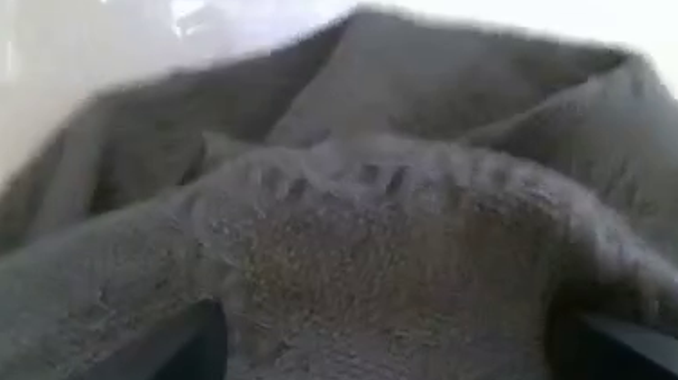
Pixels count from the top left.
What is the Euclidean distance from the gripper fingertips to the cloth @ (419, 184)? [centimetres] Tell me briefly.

Straight-line range from the fingertips to the cloth @ (419, 184): 3 cm.

